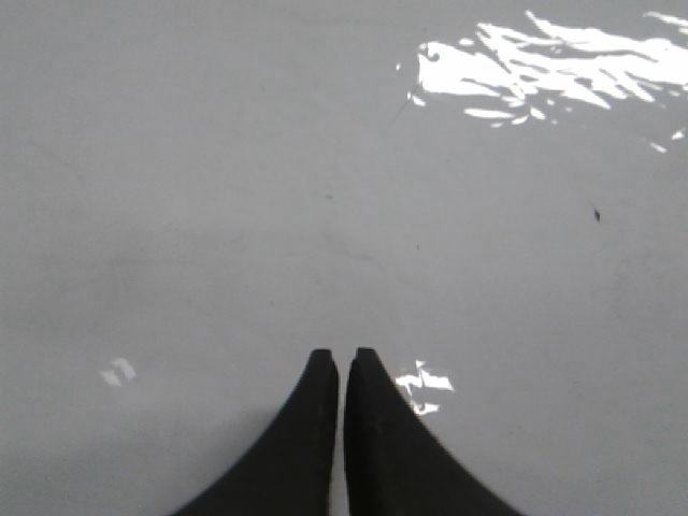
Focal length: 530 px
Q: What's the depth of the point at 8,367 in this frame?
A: 152 millimeters
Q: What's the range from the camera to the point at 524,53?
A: 162 millimeters
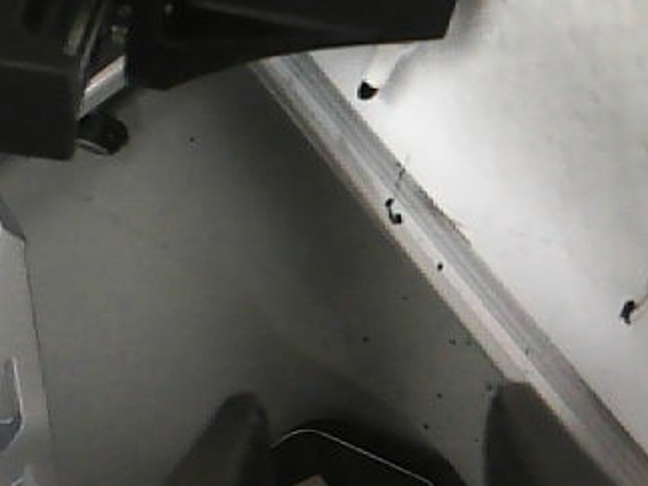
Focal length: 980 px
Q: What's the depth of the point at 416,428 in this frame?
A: 1209 millimeters
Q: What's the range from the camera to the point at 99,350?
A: 1442 millimeters
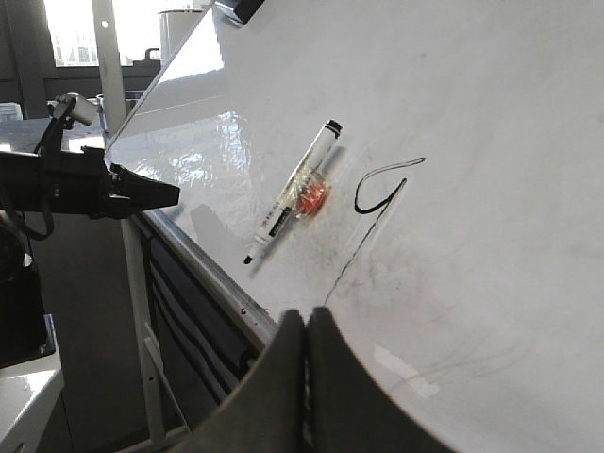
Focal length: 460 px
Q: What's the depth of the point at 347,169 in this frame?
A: 384 millimeters
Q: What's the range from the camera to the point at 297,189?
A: 379 millimeters
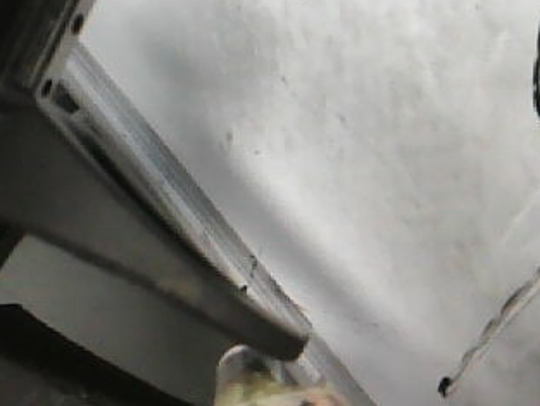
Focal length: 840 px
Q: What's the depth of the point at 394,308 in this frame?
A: 250 millimeters
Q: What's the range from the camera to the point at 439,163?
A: 230 millimeters
